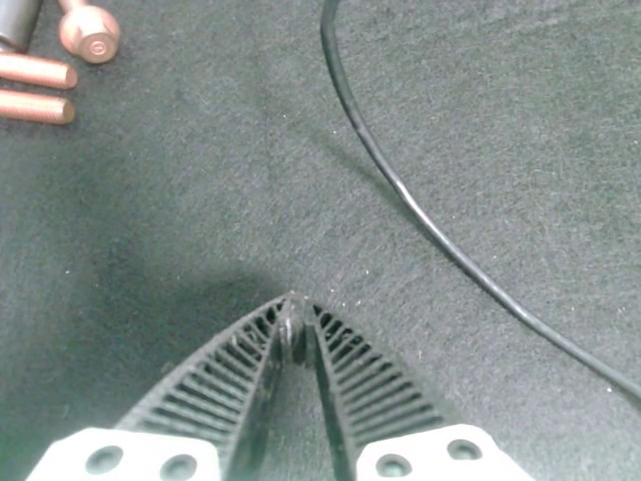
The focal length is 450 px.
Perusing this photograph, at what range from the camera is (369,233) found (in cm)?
15.6

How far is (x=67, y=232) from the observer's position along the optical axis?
16.4 centimetres

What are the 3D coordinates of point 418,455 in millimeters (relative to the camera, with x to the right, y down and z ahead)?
(17, 36, 74)

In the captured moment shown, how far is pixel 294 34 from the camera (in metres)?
0.176

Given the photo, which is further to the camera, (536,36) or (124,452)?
(536,36)

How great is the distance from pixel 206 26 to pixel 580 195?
0.151m

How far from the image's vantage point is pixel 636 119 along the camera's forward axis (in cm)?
15.8

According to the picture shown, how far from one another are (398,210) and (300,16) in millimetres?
86

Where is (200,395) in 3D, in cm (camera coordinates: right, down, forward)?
(-2.2, 3.1, 8.9)

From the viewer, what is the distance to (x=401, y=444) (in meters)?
0.076

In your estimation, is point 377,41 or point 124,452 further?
point 377,41

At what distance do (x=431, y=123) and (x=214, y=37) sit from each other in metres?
0.090

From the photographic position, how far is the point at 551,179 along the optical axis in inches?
6.13

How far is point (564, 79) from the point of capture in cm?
16.4

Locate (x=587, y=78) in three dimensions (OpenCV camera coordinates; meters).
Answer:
(0.097, -0.056, 0.163)

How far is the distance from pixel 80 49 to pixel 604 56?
189mm

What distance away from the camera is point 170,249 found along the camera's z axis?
16.0 cm

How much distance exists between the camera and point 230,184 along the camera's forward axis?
0.536ft

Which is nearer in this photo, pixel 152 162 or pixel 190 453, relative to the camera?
pixel 190 453

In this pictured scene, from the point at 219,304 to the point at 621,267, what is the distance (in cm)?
13.2

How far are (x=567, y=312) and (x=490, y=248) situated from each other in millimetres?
31
